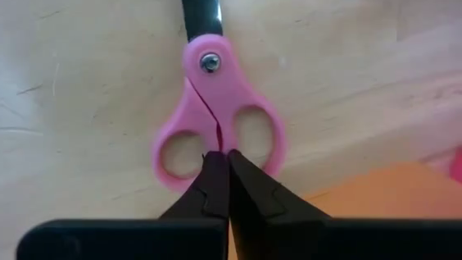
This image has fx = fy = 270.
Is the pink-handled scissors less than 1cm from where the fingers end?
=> No
